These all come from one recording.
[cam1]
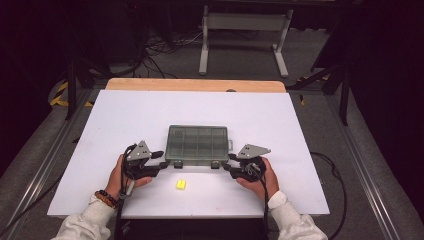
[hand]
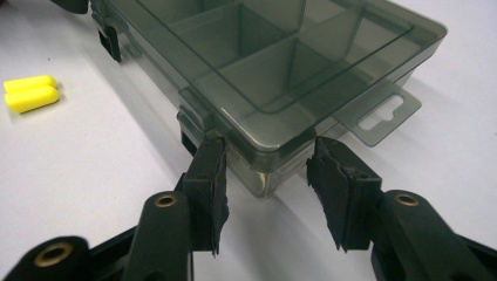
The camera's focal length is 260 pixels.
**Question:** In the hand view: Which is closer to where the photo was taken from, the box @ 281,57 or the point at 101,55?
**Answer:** The box @ 281,57 is closer.

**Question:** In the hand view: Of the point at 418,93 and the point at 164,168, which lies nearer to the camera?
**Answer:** The point at 164,168 is in front.

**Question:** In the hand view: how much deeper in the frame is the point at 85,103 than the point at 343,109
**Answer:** Looks like 6.0 cm.

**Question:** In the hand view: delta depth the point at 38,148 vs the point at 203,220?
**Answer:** Just about 7.2 cm.

